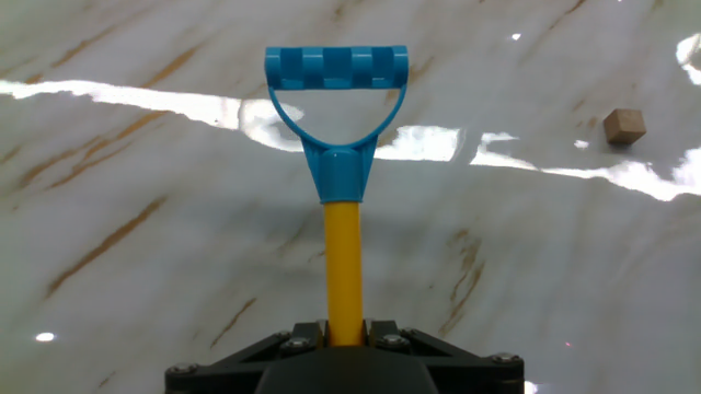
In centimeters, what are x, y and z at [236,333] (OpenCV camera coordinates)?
(-7.1, 8.5, 30.0)

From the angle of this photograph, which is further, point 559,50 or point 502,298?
point 559,50

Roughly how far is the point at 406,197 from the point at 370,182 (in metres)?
0.027

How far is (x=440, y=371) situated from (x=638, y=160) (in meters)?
0.322

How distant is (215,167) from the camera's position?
0.340 m

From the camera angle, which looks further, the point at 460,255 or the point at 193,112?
the point at 193,112

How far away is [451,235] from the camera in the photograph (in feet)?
1.101

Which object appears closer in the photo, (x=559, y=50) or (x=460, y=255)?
(x=460, y=255)

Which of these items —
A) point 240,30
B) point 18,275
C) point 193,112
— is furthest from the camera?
point 240,30

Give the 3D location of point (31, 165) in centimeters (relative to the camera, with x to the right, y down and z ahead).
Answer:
(-21.4, -1.8, 33.0)

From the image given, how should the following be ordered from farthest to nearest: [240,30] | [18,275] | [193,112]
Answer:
[240,30]
[193,112]
[18,275]

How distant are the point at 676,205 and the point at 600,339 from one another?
0.396ft

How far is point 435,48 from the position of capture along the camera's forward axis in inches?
15.57

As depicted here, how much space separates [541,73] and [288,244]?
0.242 meters

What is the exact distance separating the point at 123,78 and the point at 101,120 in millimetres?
37

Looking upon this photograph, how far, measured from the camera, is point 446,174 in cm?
35.3

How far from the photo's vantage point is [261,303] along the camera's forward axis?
0.308 m

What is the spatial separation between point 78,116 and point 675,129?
44.2 centimetres

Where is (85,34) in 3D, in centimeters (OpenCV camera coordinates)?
(-20.1, -11.8, 37.3)

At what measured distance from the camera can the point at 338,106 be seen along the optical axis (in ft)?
1.204

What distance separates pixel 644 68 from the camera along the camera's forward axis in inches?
15.98

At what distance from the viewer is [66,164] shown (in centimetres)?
33.2

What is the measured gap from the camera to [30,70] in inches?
14.06
